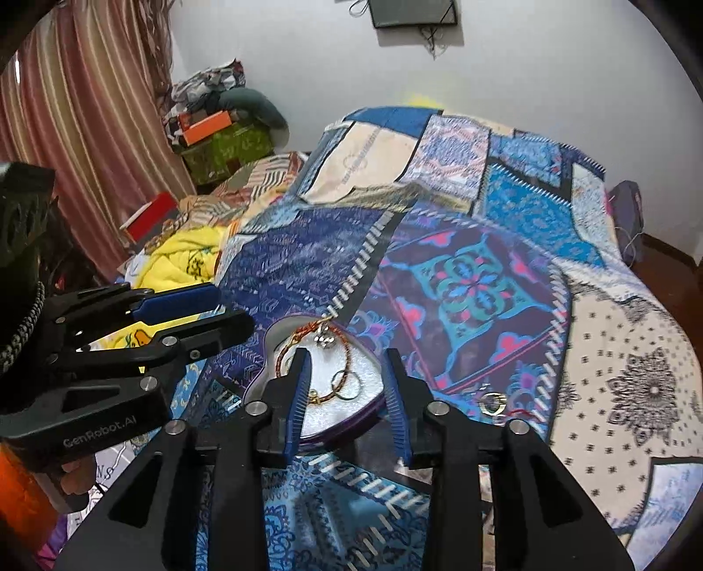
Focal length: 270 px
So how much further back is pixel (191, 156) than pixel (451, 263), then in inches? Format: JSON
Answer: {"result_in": 43.8}
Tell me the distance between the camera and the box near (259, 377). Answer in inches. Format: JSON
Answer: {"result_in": 6.9}
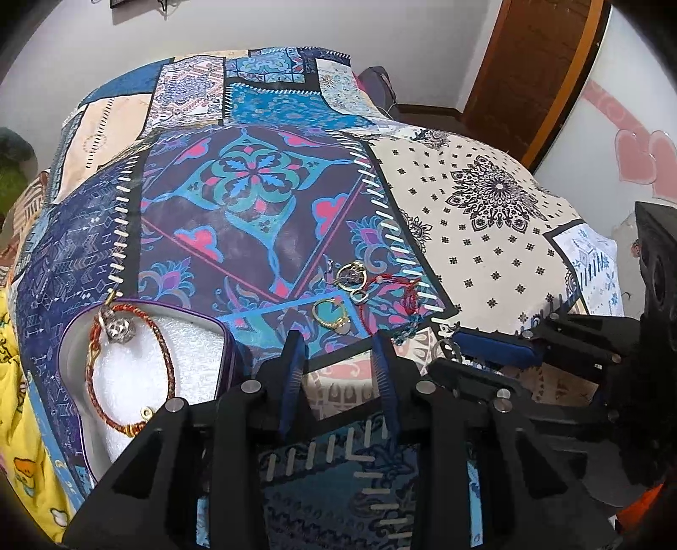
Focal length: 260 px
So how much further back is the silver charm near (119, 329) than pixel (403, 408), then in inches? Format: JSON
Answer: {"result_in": 0.8}
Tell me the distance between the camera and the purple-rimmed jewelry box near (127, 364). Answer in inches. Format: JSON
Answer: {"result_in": 3.4}
